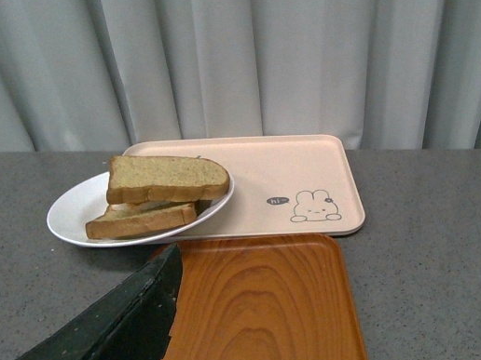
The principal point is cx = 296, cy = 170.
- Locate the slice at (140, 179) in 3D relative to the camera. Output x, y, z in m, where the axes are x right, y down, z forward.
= [-0.185, 0.011, 0.436]
